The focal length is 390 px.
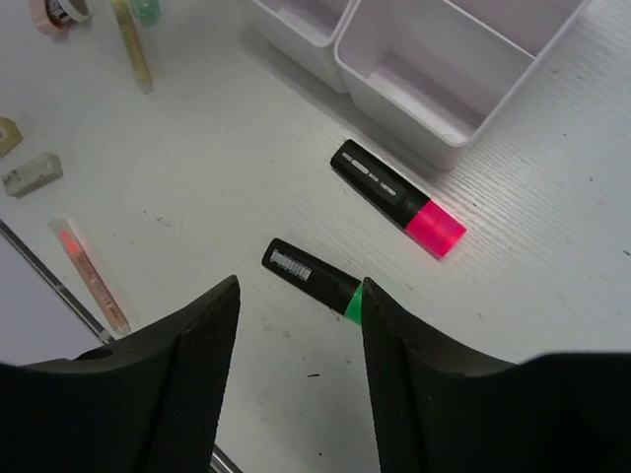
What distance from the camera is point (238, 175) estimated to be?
306 millimetres

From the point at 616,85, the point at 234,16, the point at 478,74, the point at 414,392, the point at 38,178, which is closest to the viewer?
the point at 414,392

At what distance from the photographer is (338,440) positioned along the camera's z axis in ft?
0.927

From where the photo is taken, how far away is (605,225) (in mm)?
248

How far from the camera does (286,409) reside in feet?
0.958

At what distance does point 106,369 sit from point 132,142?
1.029ft

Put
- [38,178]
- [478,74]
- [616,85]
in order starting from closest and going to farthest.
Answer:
[478,74] → [616,85] → [38,178]

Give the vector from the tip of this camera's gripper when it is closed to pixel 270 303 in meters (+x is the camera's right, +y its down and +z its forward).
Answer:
(-0.028, 0.030, 0.148)

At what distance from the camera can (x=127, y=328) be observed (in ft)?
1.055

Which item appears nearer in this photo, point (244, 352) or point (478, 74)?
point (478, 74)

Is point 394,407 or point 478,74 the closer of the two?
point 394,407

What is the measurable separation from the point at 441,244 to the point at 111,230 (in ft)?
0.888

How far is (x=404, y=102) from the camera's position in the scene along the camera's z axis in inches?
10.86

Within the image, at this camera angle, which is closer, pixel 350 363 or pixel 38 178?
pixel 350 363

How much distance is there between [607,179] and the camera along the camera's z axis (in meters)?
0.248

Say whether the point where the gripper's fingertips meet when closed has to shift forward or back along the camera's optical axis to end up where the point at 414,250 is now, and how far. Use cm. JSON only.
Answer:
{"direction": "forward", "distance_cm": 12.5}

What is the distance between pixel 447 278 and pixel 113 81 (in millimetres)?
324

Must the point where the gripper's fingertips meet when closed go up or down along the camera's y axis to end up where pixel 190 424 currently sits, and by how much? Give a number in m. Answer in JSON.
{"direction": "down", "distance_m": 0.028}

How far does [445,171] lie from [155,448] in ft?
0.815

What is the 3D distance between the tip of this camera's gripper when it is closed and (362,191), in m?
0.144

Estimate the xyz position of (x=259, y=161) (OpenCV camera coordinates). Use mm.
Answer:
(-44, -64, 303)

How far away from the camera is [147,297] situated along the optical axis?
322 mm

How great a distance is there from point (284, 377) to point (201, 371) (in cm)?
20.3

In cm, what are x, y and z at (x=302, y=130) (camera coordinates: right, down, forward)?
(-1.0, -8.6, 29.6)

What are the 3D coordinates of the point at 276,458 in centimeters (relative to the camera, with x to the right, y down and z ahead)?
(-3.0, 16.5, 29.3)

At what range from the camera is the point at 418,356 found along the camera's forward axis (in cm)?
7.6
